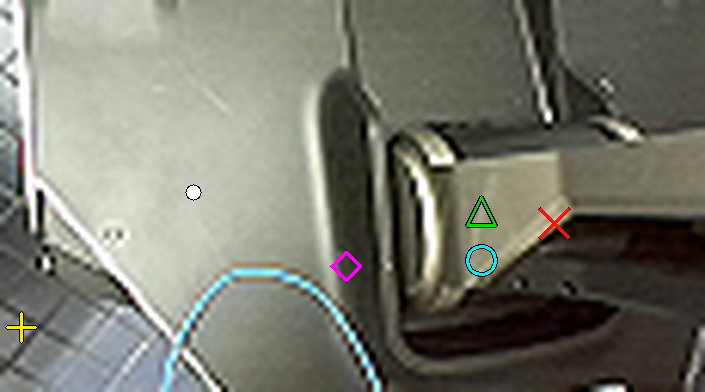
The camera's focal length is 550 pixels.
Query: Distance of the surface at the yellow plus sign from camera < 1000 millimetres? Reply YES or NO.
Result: YES
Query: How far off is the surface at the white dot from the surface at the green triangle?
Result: 192 millimetres
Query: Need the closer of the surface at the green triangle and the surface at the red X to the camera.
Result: The surface at the red X
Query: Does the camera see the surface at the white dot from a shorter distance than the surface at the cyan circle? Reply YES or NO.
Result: NO
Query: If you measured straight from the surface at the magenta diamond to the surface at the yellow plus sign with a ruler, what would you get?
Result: 445 millimetres
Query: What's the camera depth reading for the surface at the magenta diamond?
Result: 388 millimetres
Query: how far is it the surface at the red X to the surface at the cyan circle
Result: 58 millimetres
